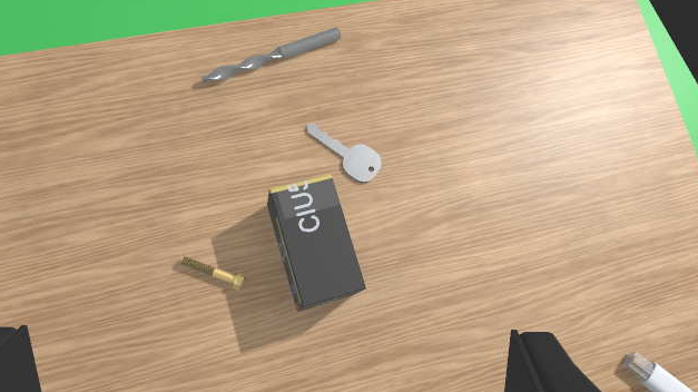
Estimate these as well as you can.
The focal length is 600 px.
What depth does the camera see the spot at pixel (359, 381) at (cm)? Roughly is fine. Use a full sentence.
The spot at pixel (359, 381) has a depth from the camera of 38 centimeters.

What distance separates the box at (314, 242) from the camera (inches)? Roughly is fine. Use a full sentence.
Relative to the camera, the box at (314, 242) sits at a depth of 14 inches.

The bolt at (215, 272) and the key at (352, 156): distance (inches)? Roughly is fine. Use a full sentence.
The real-world distance between the bolt at (215, 272) and the key at (352, 156) is approximately 5 inches.

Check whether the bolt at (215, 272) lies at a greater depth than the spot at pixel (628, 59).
no

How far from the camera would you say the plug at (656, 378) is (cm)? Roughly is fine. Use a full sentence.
The camera sees the plug at (656, 378) at a depth of 40 centimeters.

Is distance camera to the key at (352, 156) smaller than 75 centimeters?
yes

